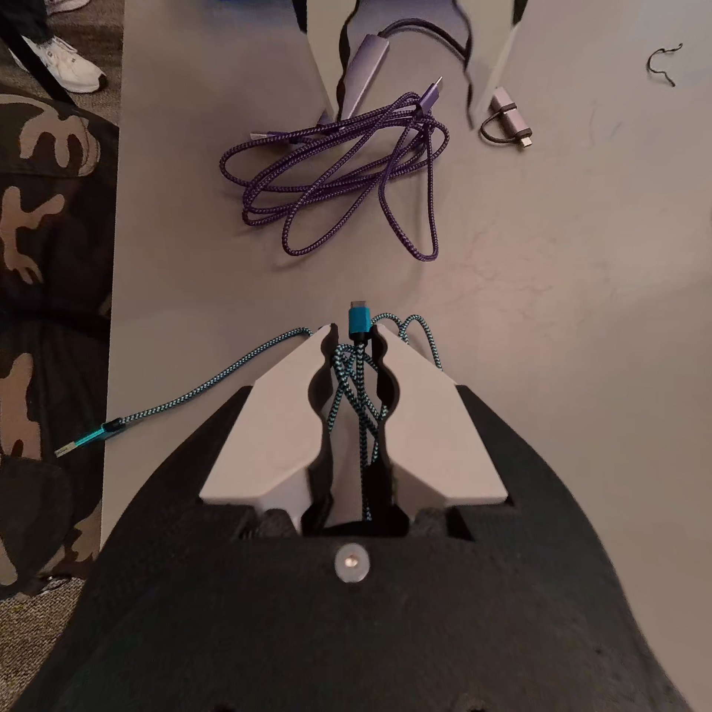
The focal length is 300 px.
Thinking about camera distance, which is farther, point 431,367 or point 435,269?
point 435,269

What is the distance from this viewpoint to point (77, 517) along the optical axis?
0.754ft

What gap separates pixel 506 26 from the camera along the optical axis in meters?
0.147

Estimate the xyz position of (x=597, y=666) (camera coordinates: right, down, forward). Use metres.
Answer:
(0.032, 0.041, 0.039)

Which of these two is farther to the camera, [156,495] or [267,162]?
[267,162]

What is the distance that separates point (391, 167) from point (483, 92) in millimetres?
65

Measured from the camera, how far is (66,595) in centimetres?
69.1

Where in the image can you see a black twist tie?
(648,65)

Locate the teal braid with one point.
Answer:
(356, 393)

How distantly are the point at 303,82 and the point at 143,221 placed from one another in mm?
170

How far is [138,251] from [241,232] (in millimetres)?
68

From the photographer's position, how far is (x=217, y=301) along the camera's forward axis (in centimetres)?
19.9

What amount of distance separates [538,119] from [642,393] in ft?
0.787

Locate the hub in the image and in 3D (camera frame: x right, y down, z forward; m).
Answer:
(366, 65), at (0.008, -0.241, 0.248)

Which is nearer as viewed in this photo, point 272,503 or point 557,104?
point 272,503

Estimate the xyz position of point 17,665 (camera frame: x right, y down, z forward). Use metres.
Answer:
(-0.751, 0.687, 0.663)

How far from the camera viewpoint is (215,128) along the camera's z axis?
0.227 m

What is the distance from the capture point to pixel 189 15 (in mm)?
247

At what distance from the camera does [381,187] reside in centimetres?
20.8

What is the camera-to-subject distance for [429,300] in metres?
0.214
